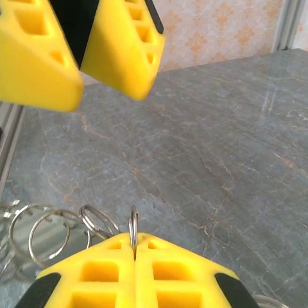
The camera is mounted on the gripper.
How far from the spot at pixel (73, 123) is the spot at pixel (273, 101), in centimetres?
It's about 37.6 cm.
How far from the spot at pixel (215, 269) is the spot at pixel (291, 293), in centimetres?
It's about 21.1 cm.
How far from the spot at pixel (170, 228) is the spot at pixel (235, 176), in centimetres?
It's about 11.7 cm.
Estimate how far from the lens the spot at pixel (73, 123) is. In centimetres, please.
Somewhere near 46.4 cm.
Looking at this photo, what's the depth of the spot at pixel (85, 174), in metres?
Its depth is about 0.355 m.
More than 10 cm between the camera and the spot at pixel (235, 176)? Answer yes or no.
Yes.
